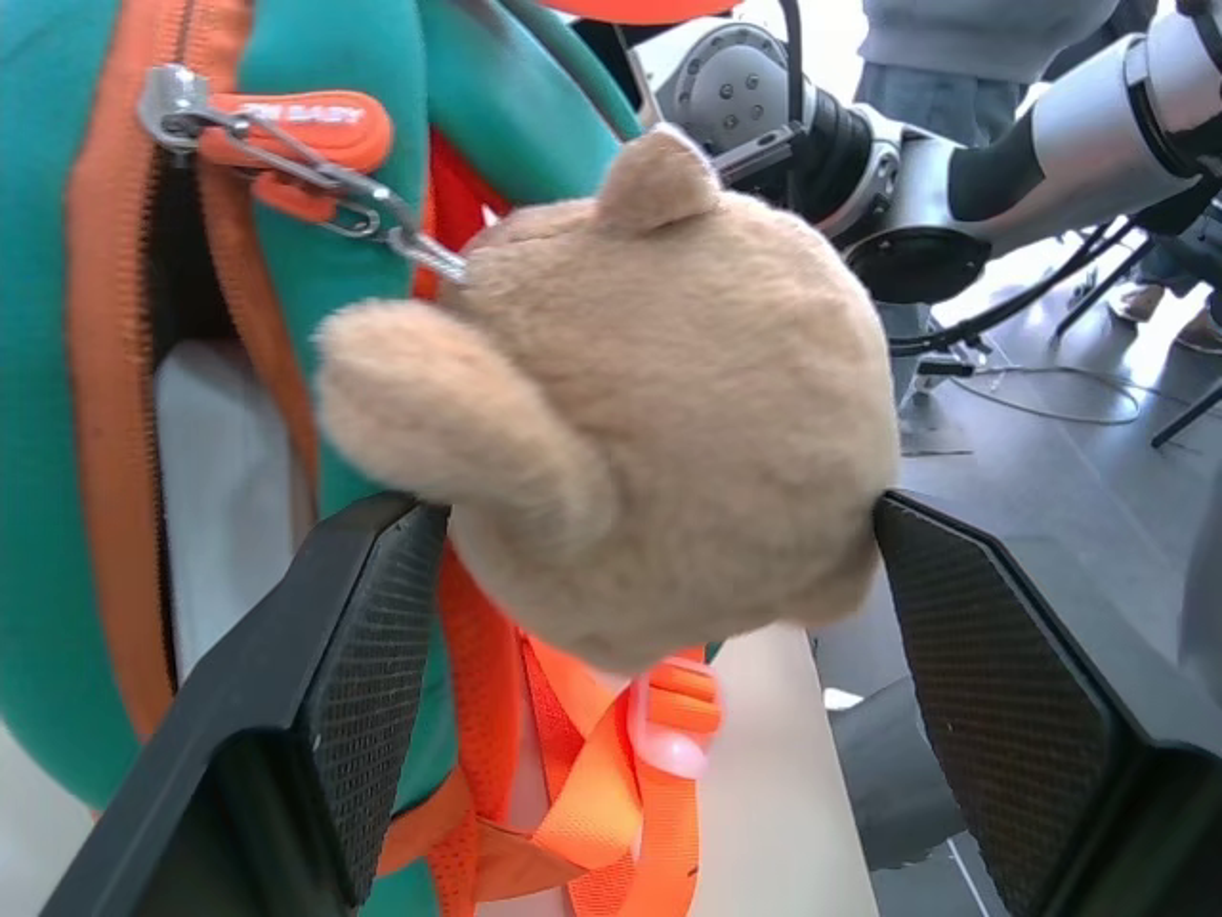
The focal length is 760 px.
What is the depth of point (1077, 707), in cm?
6.3
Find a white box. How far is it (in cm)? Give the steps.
Position in the image: (230, 507)
Opposite edges: (165, 514), (304, 503)
Apparent span = sqrt((304 - 165)^2 + (514 - 503)^2) = 139 px
True span: about 2.0 cm
Distance from the camera = focal length * true span / apparent span = 760 * 2.0 / 139 = 10.9 cm
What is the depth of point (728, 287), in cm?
10.3
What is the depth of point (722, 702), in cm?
30.8
